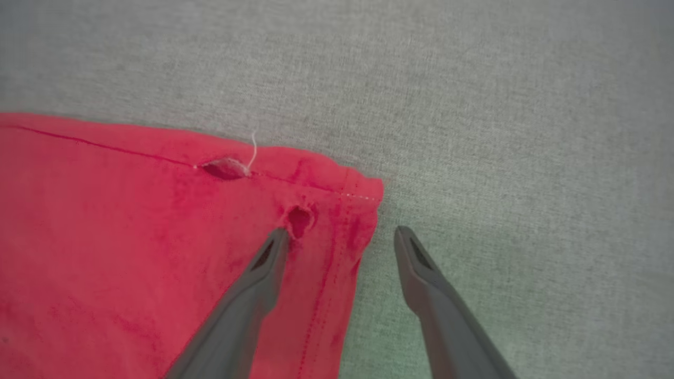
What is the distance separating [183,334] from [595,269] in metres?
0.197

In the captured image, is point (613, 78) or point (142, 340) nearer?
point (142, 340)

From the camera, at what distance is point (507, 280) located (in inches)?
4.82

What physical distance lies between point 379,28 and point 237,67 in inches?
3.28

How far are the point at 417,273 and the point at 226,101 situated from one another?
0.122 meters

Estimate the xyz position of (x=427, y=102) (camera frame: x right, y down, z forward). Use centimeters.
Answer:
(4.9, -4.6, 13.9)

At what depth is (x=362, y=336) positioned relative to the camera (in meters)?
0.116

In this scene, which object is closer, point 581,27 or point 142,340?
point 142,340

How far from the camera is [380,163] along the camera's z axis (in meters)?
0.131

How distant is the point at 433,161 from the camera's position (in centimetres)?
13.2

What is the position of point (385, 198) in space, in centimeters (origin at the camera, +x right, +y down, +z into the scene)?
(2.4, 0.5, 12.7)

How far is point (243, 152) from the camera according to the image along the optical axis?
12.3 centimetres

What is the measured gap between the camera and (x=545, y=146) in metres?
0.137

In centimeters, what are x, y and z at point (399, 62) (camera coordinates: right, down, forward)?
(3.6, -7.0, 14.4)

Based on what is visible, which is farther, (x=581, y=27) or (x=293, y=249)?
(x=581, y=27)

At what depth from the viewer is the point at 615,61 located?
0.502ft

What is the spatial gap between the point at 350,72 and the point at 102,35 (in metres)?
0.146

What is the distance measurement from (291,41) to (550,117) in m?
0.150

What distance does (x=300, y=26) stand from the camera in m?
0.148

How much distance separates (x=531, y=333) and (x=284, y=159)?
142 millimetres

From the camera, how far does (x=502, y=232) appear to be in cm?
12.6
